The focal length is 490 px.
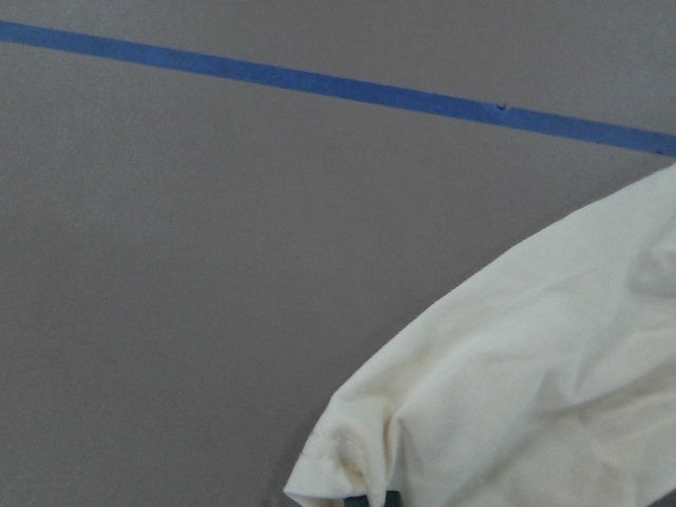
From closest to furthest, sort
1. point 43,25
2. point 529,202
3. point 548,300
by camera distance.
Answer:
point 548,300
point 529,202
point 43,25

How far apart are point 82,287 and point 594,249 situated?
0.19 meters

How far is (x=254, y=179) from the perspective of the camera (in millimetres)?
197

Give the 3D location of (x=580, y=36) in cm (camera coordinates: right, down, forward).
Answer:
(10.8, -9.8, 21.8)

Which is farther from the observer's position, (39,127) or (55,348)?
(39,127)

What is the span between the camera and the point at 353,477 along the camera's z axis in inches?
5.97

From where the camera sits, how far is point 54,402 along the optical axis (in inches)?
6.77

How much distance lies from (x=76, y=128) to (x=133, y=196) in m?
0.04

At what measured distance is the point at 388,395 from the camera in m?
0.16

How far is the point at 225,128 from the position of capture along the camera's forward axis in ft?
0.67

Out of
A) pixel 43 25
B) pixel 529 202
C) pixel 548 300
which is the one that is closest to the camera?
pixel 548 300

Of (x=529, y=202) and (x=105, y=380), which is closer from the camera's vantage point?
(x=105, y=380)

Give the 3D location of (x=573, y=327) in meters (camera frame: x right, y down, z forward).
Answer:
(0.079, 0.024, 0.165)

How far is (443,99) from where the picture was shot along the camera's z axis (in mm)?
207

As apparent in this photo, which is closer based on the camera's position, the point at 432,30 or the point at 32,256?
the point at 32,256

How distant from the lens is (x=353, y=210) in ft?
0.63

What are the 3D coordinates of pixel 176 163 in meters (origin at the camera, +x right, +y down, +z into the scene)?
(-0.065, -0.038, 0.198)

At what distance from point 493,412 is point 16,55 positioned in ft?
0.79

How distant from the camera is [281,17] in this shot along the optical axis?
0.22 metres

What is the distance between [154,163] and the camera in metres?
0.20

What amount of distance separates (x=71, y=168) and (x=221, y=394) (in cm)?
11.0

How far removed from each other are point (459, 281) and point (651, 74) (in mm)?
130

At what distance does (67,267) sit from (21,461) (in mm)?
69
